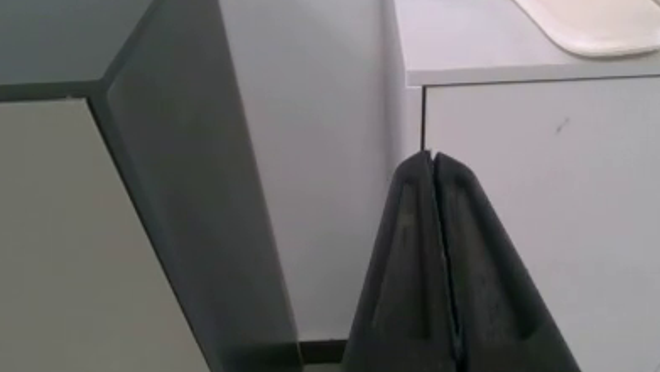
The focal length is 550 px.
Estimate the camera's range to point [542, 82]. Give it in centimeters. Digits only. 32.7
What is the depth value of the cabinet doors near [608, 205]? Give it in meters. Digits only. 0.383
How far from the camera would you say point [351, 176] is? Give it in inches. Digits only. 28.0
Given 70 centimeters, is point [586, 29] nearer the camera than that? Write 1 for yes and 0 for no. 1
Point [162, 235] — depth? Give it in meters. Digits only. 0.406
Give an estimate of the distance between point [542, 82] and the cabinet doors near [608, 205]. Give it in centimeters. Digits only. 12.0
